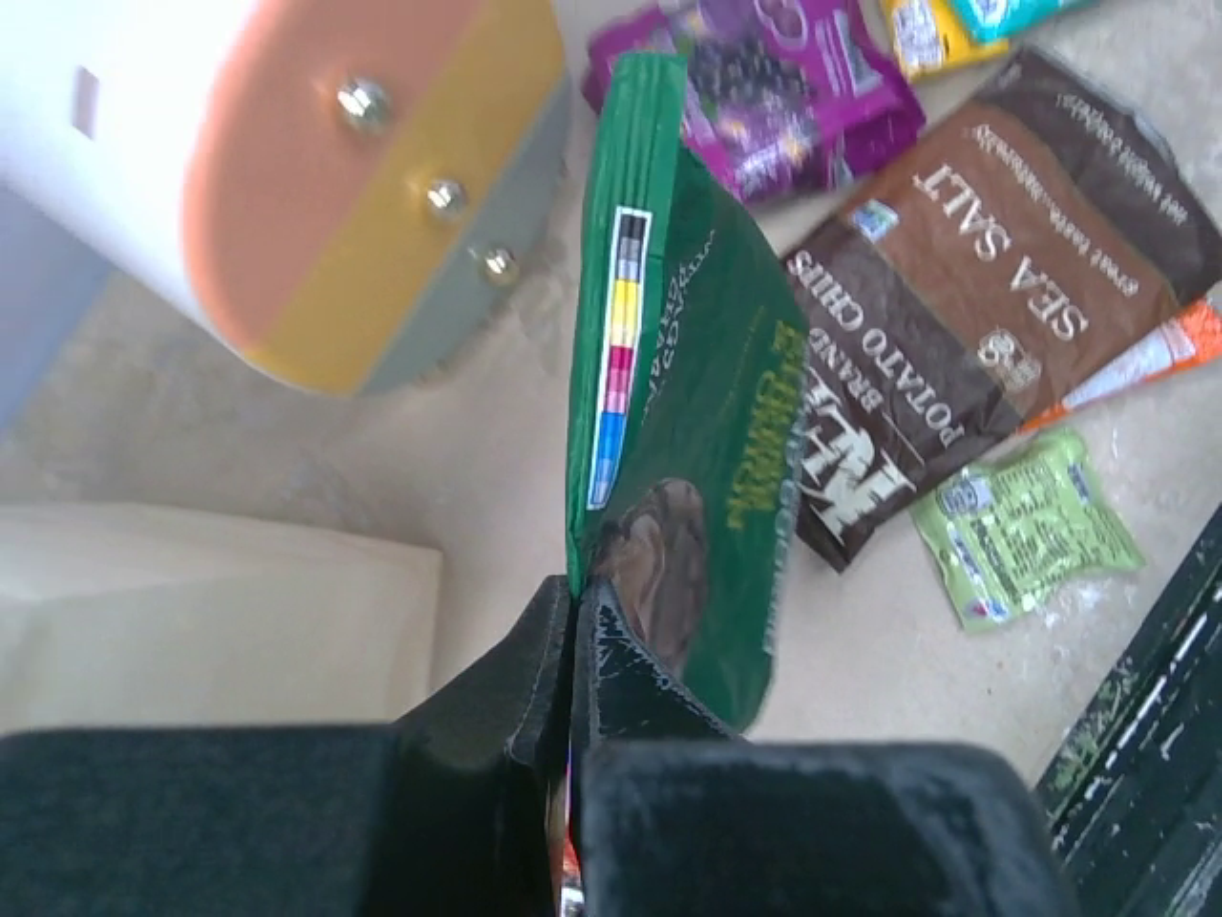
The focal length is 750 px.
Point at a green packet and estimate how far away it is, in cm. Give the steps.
Location: (1016, 526)
Opposite edges: (939, 565), (1101, 497)
Size in pixels = √((1101 − 939)² + (565 − 497)²) = 176 px
True size ≈ 9.6 cm
Depth = focal length × true size ÷ size in pixels = 750 × 9.6 ÷ 176 = 40.9 cm
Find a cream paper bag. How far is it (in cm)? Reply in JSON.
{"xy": [149, 616], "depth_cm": 25.2}
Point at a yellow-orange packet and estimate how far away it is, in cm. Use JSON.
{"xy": [930, 42], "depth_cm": 43.9}
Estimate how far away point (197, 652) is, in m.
0.274
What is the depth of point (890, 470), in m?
0.401
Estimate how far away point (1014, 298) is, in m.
0.394
